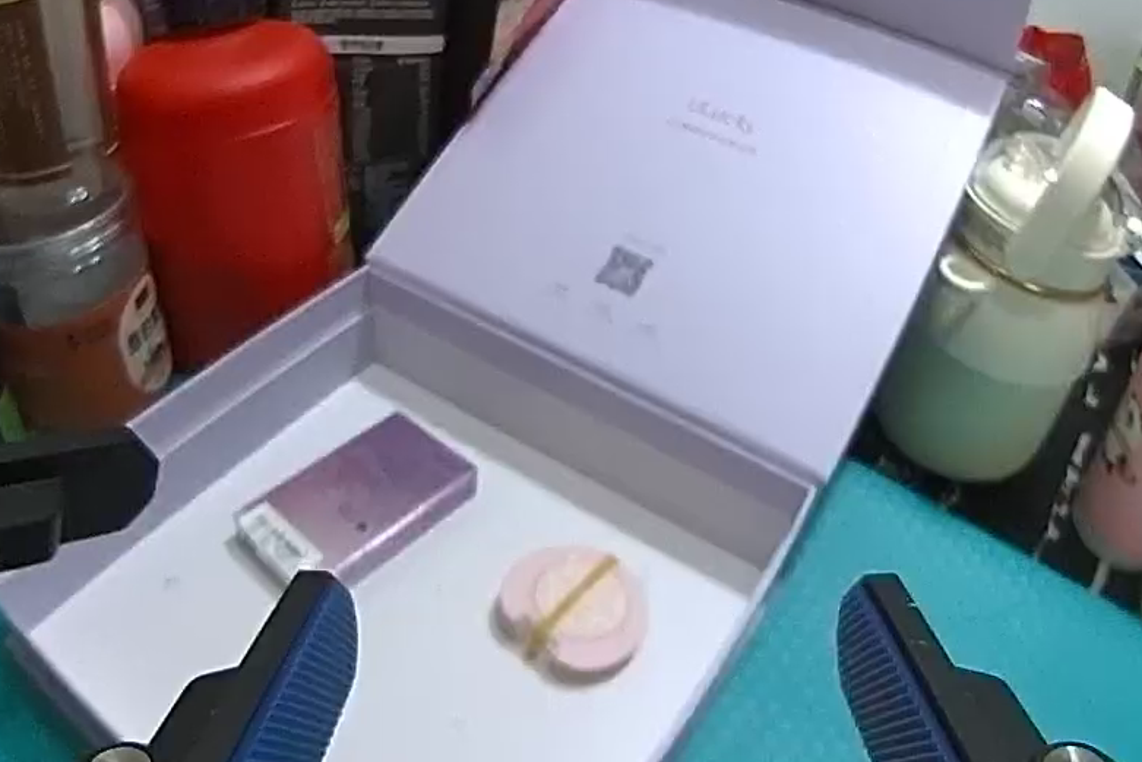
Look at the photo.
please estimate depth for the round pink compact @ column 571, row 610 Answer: 0.316 meters
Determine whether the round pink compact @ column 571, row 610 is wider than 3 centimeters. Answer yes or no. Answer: yes
